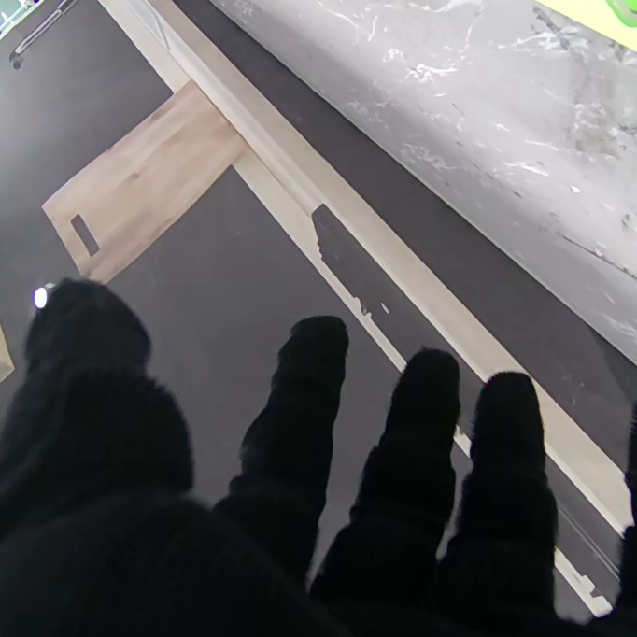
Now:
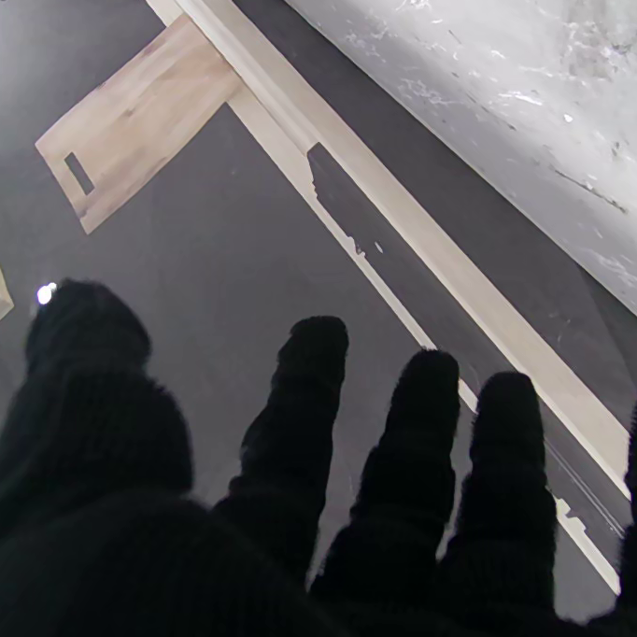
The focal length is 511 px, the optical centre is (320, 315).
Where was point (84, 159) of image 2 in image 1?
[90, 220]
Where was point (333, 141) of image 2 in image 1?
[338, 202]
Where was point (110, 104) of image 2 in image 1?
[117, 166]
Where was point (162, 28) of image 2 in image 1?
[170, 94]
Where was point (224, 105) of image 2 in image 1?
[229, 167]
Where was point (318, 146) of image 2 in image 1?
[322, 207]
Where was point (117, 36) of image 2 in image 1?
[128, 100]
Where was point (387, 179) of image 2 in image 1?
[391, 240]
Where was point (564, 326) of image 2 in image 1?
[577, 388]
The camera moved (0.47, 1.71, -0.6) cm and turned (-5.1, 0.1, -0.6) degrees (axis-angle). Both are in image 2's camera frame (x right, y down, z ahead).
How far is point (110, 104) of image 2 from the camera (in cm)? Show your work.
Match in image 1: (117, 166)
Lens distortion: small
Corrected for the turn = (117, 166) rotated by (5.1, -0.1, 0.6) degrees = (112, 113)
Disparity in y = 113 − 104 = 9 px, too small to triangulate
Depth ≈ 73.7 cm
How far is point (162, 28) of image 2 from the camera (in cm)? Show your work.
Match in image 1: (170, 94)
Lens distortion: small
Corrected for the turn = (170, 94) rotated by (5.1, -0.1, 0.6) degrees = (165, 36)
Disparity in y = 36 − 28 = 8 px, too small to triangulate
Depth ≈ 74.7 cm
